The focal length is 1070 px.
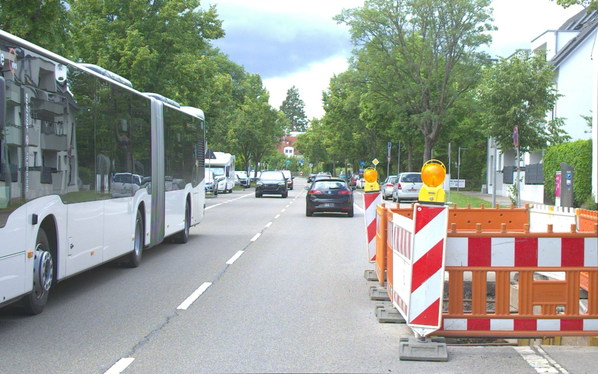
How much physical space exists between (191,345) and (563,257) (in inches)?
134

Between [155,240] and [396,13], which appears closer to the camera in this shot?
[155,240]

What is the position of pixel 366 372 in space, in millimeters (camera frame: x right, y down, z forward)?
(555, 1498, 8522)

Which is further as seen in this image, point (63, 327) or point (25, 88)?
point (63, 327)

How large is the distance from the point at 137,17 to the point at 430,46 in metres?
29.3

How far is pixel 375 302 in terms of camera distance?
42.7 ft

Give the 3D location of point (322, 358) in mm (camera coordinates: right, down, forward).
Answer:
(222, 1498, 9173)

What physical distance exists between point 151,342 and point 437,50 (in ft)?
189

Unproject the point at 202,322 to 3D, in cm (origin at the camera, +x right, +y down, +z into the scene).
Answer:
(-99, 145, 1119)

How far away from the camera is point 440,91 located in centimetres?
7792

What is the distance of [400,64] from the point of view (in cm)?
6853

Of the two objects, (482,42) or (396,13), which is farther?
(396,13)

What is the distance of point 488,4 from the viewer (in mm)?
66857

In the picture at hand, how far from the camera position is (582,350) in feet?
35.9

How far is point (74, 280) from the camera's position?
12.5 metres

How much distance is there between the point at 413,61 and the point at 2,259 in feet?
231

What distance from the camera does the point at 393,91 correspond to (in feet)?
230

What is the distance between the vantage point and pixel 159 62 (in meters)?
47.5

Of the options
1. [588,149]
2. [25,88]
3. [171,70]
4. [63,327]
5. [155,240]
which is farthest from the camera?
[171,70]

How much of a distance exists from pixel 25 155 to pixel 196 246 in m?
11.9

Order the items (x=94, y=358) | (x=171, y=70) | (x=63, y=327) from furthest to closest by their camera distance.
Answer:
1. (x=171, y=70)
2. (x=63, y=327)
3. (x=94, y=358)

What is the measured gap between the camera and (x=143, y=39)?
155 ft

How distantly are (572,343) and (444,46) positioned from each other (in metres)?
62.7
